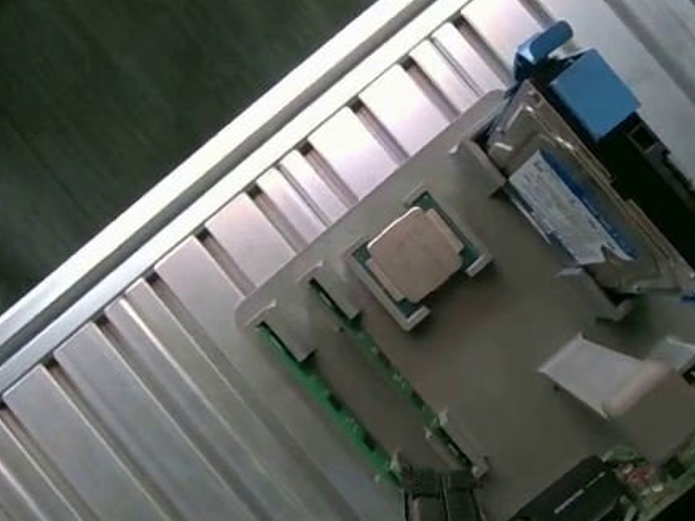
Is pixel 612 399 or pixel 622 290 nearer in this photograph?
pixel 612 399

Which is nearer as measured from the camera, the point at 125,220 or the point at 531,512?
the point at 531,512

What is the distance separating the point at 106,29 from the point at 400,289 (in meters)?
1.161

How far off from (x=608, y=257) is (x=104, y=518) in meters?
0.321

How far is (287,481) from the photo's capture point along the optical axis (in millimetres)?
372

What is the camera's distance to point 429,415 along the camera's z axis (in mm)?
347

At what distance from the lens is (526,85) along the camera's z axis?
21.6 cm

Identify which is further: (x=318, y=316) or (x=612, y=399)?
(x=318, y=316)

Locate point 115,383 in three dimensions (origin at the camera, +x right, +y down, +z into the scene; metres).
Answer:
(-0.136, 0.073, 0.385)

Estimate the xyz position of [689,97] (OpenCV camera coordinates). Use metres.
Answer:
(0.204, -0.097, 0.354)

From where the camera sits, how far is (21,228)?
127.9 centimetres

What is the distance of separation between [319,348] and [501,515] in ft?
0.463

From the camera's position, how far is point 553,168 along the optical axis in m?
0.250

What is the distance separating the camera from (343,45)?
1.237ft

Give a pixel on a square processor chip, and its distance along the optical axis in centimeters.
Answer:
(420, 255), 34.7 centimeters

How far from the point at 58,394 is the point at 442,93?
0.951 ft

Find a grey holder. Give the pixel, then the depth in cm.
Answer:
(522,335), 35.5 cm

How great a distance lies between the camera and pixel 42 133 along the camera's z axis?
1283 mm

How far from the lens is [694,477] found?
0.269 m
